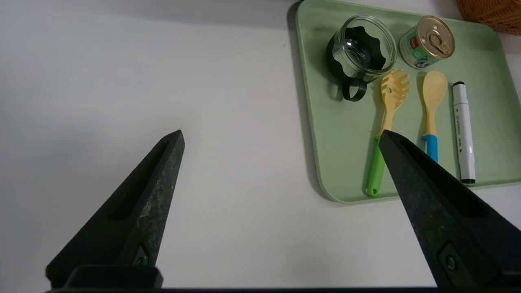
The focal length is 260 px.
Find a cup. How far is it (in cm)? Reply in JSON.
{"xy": [360, 51], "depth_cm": 33.1}
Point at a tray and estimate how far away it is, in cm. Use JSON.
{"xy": [344, 120], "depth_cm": 32.6}
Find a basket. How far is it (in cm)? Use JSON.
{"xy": [493, 12], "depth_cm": 40.5}
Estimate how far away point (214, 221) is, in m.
0.260
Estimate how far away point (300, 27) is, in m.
0.333
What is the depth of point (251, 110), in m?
0.295
